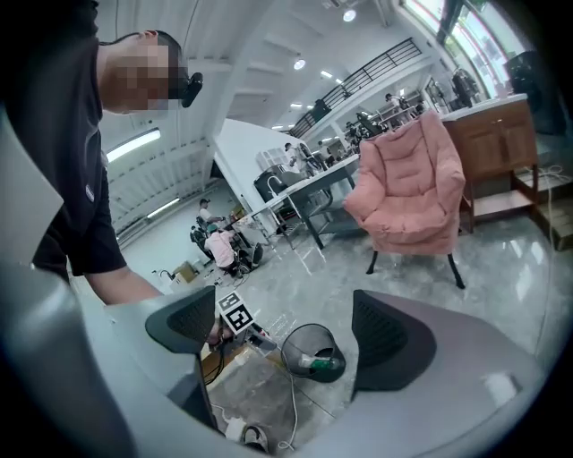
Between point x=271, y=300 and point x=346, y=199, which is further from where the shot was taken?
point x=271, y=300
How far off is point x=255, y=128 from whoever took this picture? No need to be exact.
approx. 3.9 m
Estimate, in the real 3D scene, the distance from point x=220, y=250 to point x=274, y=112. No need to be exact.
approx. 6.6 m
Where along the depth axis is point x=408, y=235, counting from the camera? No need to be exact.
approx. 0.5 m
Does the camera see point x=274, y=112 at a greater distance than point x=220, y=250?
yes
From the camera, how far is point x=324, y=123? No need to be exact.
approx. 5.5 m
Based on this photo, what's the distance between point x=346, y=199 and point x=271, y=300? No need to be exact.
approx. 1.1 m
